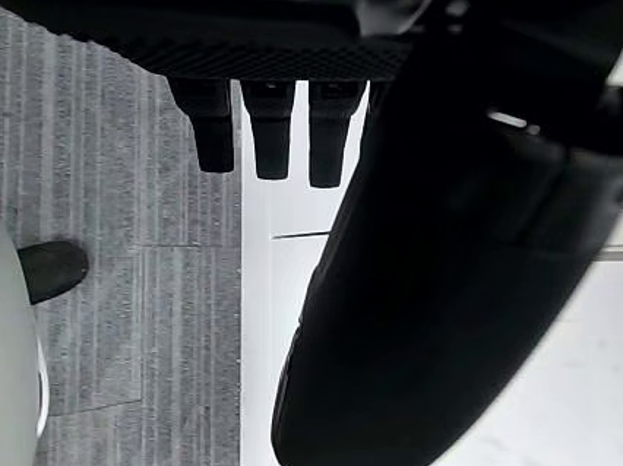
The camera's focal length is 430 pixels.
What's the depth of point (x=600, y=351) in this frame, in millimeters? Answer in JSON.
Answer:
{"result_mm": 278}
What's the depth of point (x=40, y=59) in this frame, in millimeters? Answer in JSON.
Answer:
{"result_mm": 547}
Does point (x=556, y=352) appear deeper in the image than point (x=12, y=187)? Answer in JSON.
Answer:
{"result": false}
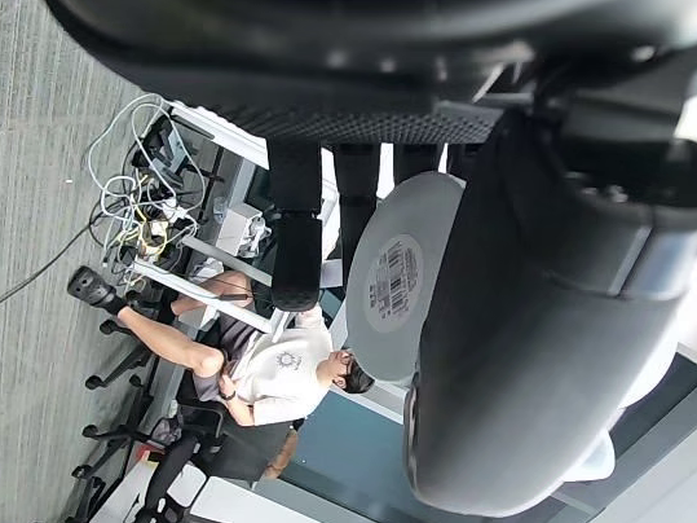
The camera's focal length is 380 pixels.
What's the depth of point (x=9, y=335) in this frame, in millimeters? Answer in JSON.
Answer:
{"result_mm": 1314}
What's the depth of point (x=387, y=96) in this frame, in millimeters? Answer in JSON.
Answer:
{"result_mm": 50}
Does point (x=26, y=131) appear deeper in the image than point (x=269, y=324)? Answer in JSON.
Answer:
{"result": false}
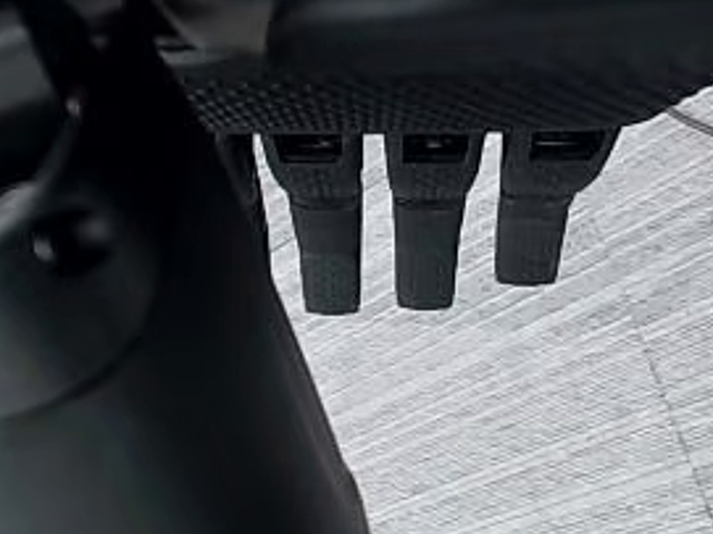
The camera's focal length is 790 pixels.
What's the depth of point (x=80, y=206) in this frame, in millimeters? Answer in JSON.
Answer:
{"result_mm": 51}
What's the depth of point (x=669, y=43) in this frame, in millimeters? Answer in JSON.
Answer:
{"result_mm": 62}
Does point (x=532, y=145) appear deeper in the image than point (x=624, y=490)? Answer in JSON.
Answer:
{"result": false}
